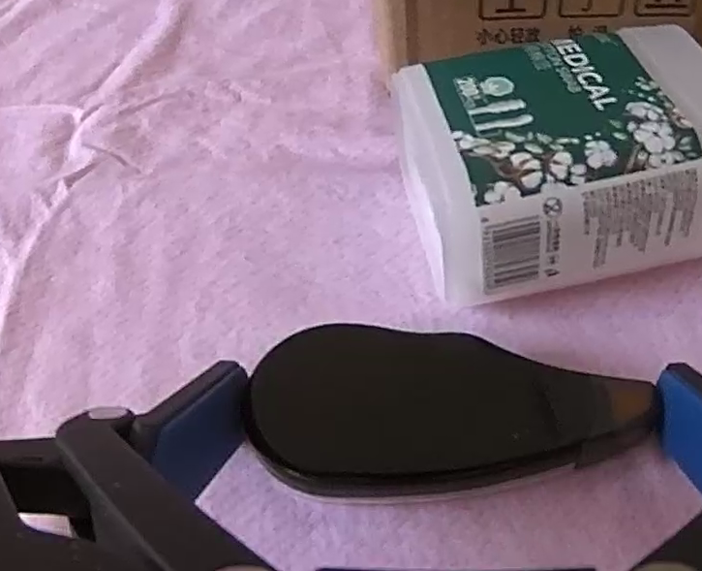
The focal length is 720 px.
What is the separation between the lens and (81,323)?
0.595 feet

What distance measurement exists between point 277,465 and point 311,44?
17.6cm

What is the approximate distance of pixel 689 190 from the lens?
146 mm

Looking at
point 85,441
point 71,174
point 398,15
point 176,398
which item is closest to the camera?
point 85,441

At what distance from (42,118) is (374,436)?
0.182 m

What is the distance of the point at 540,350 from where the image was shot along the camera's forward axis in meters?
0.163

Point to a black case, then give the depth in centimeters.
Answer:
(405, 408), 13.4 centimeters

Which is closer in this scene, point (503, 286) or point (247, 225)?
point (503, 286)

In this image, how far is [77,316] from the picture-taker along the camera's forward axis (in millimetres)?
183

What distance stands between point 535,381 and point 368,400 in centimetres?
3.2

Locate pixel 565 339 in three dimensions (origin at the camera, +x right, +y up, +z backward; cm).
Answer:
(5.0, -1.3, -16.4)

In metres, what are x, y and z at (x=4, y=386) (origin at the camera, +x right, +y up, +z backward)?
(-0.090, -0.028, -0.170)

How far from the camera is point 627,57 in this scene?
0.166 meters

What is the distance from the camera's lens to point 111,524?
7.9cm

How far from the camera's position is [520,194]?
0.144 m

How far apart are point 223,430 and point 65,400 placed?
2.26 inches

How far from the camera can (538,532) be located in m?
0.133

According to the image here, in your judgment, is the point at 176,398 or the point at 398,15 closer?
the point at 176,398
